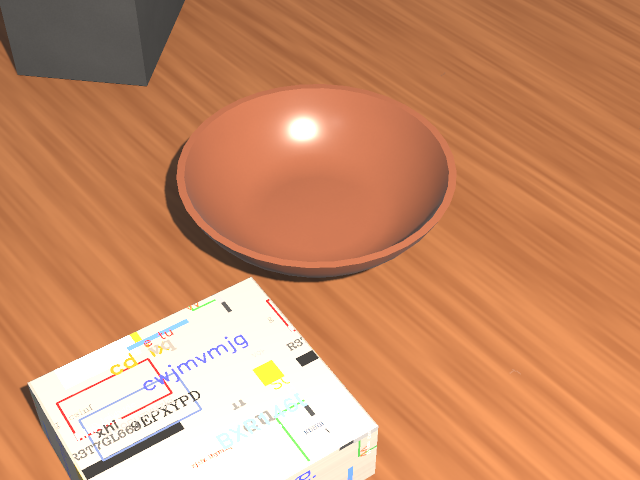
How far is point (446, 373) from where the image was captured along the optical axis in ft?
1.188

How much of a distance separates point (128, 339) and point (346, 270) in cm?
8.2

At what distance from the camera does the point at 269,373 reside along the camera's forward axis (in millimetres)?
326

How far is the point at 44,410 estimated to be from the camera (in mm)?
316

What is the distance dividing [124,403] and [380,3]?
0.296 metres

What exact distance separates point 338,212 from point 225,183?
0.158 feet

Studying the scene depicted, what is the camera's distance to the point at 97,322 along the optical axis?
1.243 ft

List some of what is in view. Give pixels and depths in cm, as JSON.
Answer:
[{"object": "box", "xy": [207, 401], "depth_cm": 31.8}]

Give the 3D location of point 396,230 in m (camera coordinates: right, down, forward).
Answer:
(0.031, -0.004, 0.404)

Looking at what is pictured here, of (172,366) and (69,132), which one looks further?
(69,132)

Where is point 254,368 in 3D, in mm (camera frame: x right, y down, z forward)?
(-21, 42, 327)

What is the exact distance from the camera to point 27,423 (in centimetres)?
34.7

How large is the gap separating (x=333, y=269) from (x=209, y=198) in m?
0.072

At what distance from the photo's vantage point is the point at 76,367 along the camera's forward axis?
0.328m

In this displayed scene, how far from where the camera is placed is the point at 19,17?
0.465 metres

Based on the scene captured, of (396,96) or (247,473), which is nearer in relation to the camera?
(247,473)

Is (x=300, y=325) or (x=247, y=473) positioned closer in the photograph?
(x=247, y=473)

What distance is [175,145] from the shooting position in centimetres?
45.2
